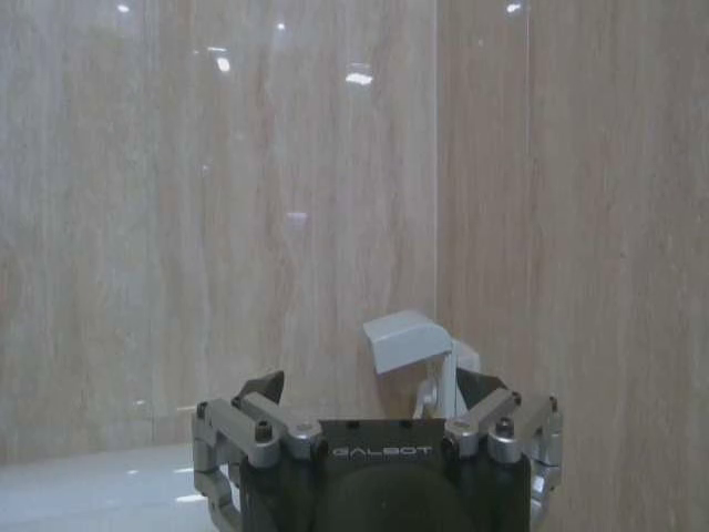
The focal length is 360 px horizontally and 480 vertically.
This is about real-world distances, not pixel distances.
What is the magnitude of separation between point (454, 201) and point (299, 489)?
0.478 meters

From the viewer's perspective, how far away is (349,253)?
0.578m

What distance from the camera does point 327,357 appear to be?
1.863 feet

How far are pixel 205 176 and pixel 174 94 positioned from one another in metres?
0.104

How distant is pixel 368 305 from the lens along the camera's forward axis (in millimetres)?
581

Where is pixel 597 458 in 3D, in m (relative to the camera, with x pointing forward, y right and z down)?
(0.288, 0.195, 0.113)

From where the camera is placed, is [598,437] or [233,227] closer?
[598,437]

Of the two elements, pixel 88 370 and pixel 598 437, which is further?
pixel 88 370

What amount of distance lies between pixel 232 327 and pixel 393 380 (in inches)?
10.30

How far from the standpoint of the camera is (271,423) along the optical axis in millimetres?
133

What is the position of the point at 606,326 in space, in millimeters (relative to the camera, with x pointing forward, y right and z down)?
(282, 197, 32)

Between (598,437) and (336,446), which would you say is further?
(598,437)

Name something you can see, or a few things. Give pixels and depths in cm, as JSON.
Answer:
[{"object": "white wall box", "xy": [406, 340], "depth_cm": 46.0}]

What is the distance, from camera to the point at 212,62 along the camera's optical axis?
553 mm

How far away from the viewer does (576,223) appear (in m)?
0.313

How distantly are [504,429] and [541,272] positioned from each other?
263 mm

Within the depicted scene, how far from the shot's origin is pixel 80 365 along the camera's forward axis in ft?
1.669

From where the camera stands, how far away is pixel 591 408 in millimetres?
295
